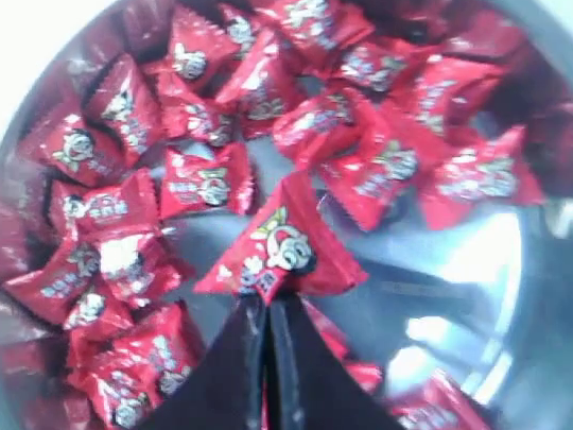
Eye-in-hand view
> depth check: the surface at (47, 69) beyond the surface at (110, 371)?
No.
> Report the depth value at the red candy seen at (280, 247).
11.3 centimetres.
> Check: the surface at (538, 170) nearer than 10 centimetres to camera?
No.
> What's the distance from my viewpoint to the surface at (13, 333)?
20.7 centimetres.
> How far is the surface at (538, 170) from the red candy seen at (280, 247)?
11.9 centimetres.
